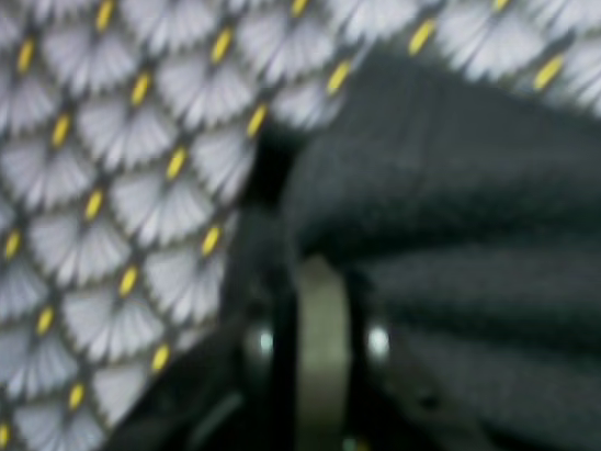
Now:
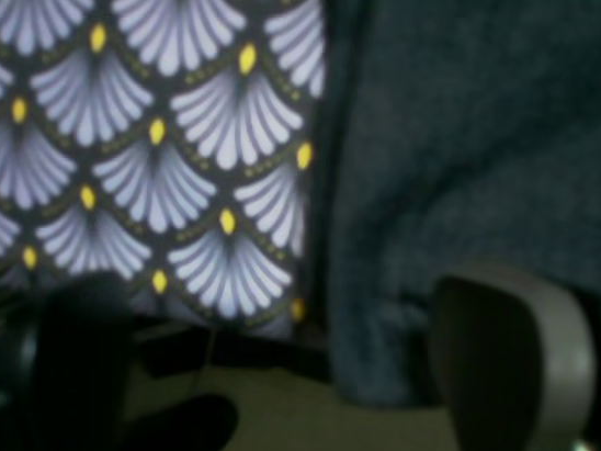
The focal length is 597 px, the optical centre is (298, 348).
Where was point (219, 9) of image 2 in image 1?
[146, 317]
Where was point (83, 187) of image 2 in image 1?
[1, 426]
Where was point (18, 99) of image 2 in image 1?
out of view
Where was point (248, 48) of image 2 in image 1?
[162, 348]
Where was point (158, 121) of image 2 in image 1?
[78, 387]
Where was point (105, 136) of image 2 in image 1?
[31, 390]
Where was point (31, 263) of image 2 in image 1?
out of view
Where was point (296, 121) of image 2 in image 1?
hidden
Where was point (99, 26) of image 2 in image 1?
[48, 309]
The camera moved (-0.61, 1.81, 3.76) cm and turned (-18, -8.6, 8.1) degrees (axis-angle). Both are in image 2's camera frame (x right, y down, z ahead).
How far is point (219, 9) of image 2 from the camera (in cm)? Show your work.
In image 1: (146, 317)
Lens distortion: small
With the camera's turn undone = (146, 317) rotated by (18, 8.6, -8.1) degrees = (216, 140)
Parallax in y = 140 − 9 = 131 px
Pixels from centre = 140 − 348 = -208 px
Depth = (focal length × move down − pixels from centre × move ahead) ÷ parallax = (597 × 1.81 − (-208) × 3.76) ÷ 131 = (1080.57 − (-782.08)) ÷ 131 = 1862.65 ÷ 131 = 14.2 cm
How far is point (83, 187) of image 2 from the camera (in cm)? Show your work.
In image 1: (1, 426)
Lens distortion: small
With the camera's turn undone = (1, 426) rotated by (18, 8.6, -8.1) degrees = (106, 271)
Parallax in y = 271 − 187 = 84 px
Pixels from centre = 271 − 348 = -77 px
Depth = (focal length × move down − pixels from centre × move ahead) ÷ parallax = (597 × 1.81 − (-77) × 3.76) ÷ 84 = (1080.57 − (-289.52)) ÷ 84 = 1370.09 ÷ 84 = 16.3 cm
